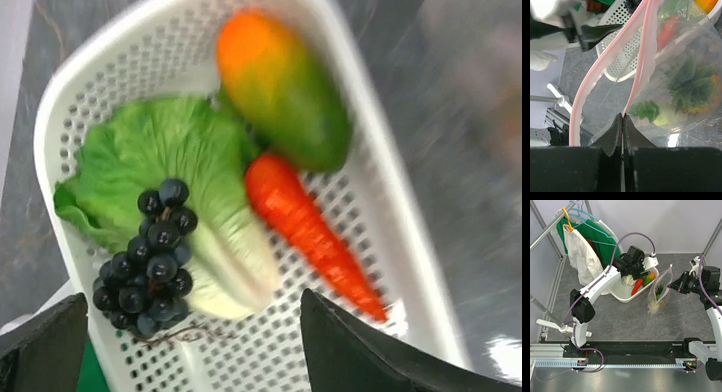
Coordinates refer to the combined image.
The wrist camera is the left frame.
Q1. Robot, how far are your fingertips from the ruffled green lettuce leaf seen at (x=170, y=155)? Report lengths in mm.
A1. 151

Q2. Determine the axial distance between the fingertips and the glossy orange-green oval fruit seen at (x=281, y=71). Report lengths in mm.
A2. 169

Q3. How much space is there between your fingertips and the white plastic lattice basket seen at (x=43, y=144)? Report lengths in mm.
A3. 241

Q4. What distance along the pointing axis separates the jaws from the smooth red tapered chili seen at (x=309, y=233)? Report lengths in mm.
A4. 120

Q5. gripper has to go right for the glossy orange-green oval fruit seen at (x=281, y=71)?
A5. Yes

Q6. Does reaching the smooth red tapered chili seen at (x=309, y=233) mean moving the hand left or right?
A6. right

